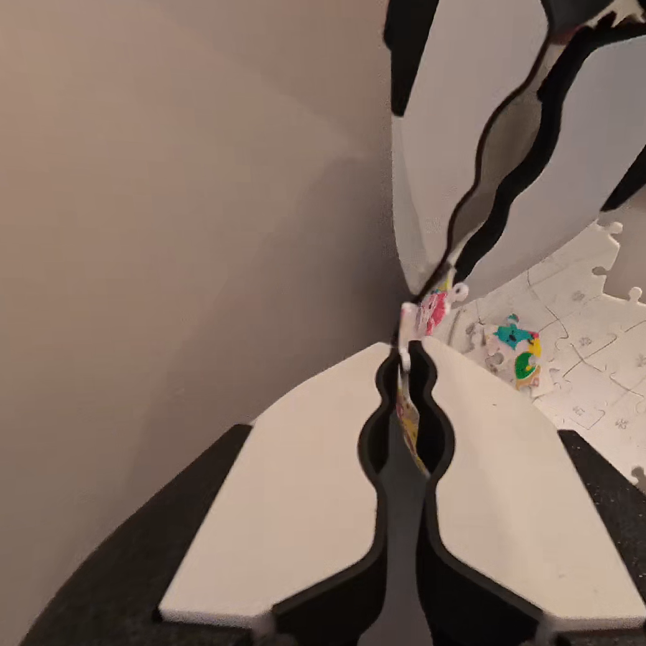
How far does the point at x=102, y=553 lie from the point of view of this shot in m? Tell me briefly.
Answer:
About 0.074 metres.
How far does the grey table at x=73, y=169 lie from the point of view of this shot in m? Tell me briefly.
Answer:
About 0.196 metres.
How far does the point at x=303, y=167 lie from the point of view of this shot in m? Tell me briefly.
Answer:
About 0.217 metres.
